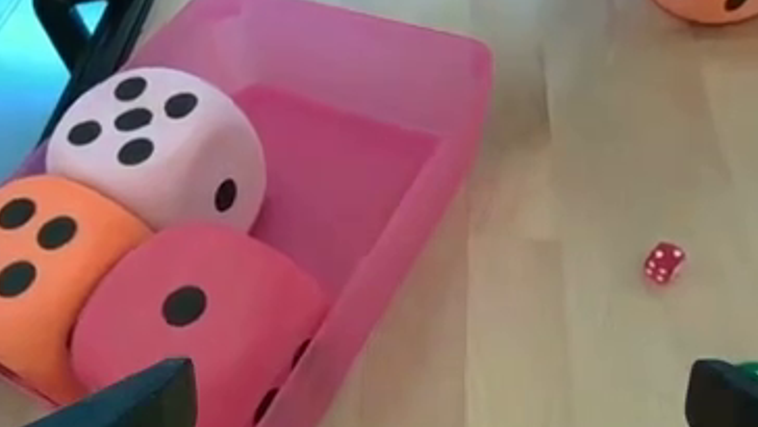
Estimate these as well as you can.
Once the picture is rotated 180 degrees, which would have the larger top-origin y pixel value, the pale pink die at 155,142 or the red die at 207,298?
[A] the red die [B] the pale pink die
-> B
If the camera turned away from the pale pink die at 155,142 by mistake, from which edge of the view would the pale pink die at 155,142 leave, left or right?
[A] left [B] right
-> A
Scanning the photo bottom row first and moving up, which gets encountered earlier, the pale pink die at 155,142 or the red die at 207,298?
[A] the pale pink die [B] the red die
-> B
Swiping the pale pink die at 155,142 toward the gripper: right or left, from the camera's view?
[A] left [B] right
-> B
